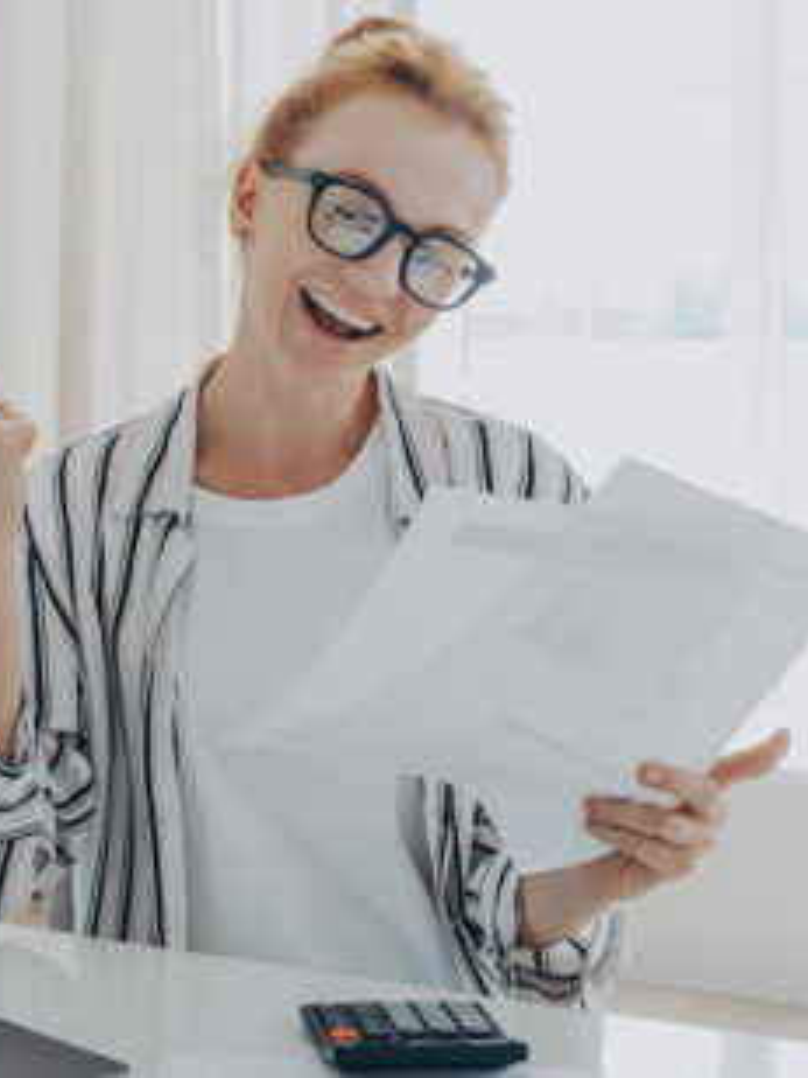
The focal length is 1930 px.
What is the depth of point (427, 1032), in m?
1.010
